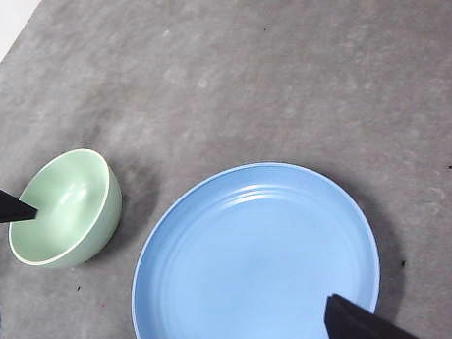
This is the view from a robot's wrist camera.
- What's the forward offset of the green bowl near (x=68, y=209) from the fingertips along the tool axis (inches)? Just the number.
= 15.3
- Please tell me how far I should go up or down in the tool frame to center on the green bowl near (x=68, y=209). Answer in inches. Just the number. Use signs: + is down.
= +5.0
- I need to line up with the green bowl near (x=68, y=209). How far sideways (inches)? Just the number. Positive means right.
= -4.4
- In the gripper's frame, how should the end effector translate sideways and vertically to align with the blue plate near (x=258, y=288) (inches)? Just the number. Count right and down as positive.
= (+3.0, +4.6)
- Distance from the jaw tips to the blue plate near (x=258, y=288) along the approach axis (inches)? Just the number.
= 7.7
